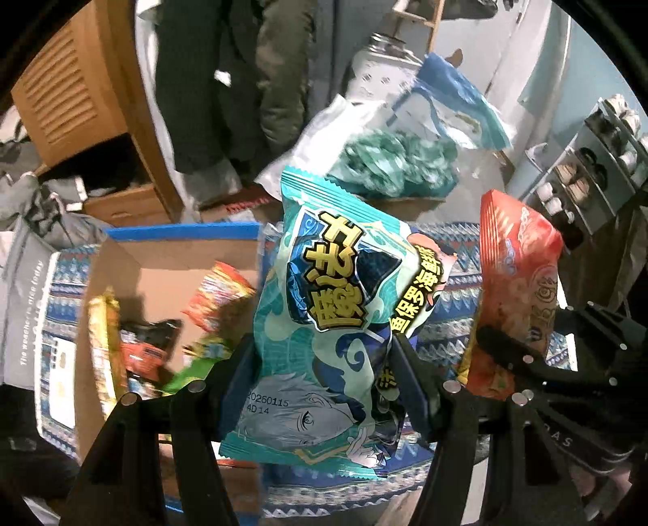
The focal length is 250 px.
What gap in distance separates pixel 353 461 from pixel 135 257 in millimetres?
359

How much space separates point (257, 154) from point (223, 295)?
0.356 meters

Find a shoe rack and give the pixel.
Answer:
(587, 174)

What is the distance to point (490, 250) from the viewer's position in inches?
5.03

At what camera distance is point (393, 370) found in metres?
0.105

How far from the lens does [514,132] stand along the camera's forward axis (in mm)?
295

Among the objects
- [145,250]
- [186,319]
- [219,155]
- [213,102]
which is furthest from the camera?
[219,155]

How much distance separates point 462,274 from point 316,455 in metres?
0.386

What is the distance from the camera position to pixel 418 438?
261 millimetres

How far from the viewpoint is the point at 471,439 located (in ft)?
0.153

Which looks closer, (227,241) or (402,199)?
(227,241)

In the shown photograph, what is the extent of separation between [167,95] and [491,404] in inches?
22.61

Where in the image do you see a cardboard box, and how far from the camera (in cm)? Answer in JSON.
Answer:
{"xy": [162, 262], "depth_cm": 30.4}

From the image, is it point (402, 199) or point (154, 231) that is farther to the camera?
point (402, 199)

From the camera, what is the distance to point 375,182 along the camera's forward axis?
16.64 inches

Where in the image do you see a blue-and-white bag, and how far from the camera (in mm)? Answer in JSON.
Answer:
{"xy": [454, 104], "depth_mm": 333}

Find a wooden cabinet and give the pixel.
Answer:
(81, 100)

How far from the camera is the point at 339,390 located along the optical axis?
0.105 m

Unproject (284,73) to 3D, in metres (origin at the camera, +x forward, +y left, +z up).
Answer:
(0.309, 0.062, 0.328)

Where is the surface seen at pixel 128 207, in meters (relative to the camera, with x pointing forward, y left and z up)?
(0.614, 0.639, 0.215)

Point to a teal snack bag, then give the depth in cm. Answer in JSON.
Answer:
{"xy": [331, 316], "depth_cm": 10.6}

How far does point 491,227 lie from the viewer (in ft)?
0.416

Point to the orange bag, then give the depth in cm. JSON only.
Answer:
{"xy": [514, 283], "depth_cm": 12.0}
